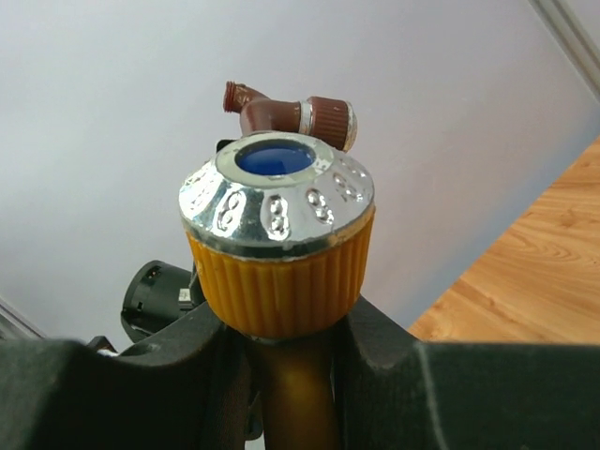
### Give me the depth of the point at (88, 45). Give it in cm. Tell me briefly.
Along the camera's viewing axis, the point at (88, 45) is 61.4 centimetres out.

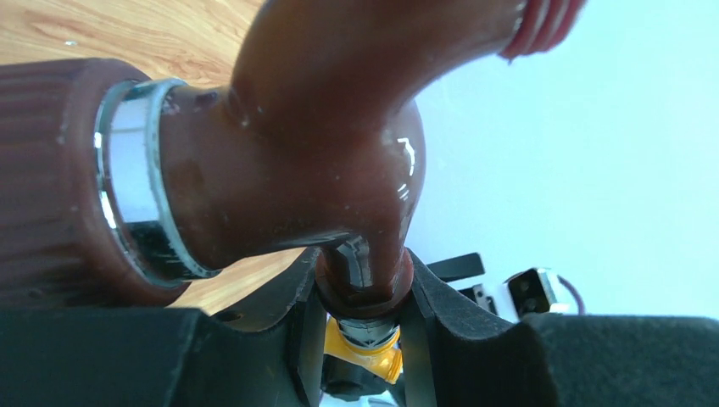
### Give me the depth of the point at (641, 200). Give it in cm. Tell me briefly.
Along the camera's viewing axis, the point at (641, 200) is 66.5 centimetres out.

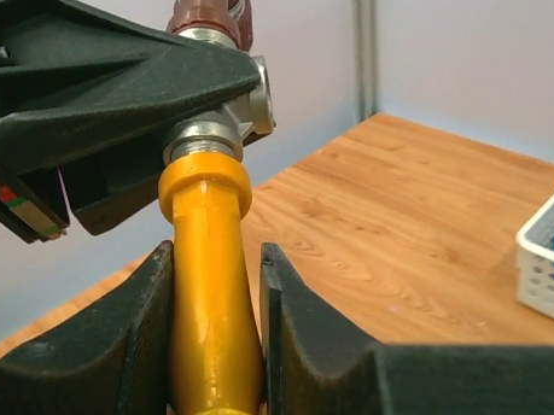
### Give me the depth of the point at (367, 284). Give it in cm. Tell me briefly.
Along the camera's viewing axis, the point at (367, 284) is 57.3 centimetres out.

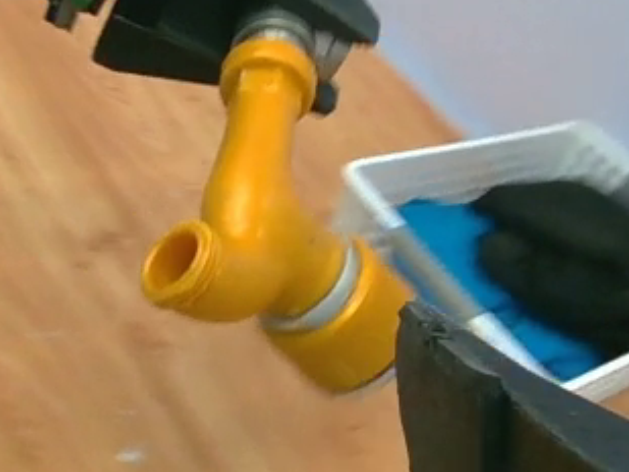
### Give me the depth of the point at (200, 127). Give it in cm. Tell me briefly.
Along the camera's viewing axis, the point at (200, 127) is 72.8 centimetres out.

